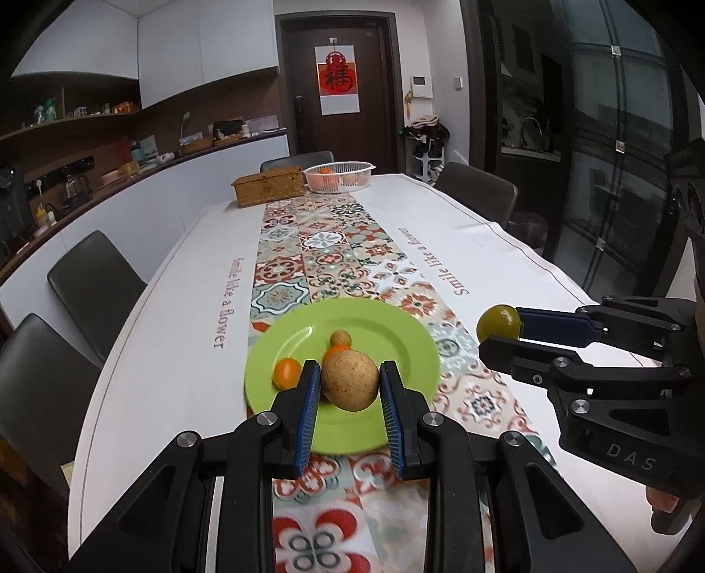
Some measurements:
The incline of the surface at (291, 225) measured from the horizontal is 0°.
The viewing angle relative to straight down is 55°.
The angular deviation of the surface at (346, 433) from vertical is 71°.
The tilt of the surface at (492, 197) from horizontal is 65°.
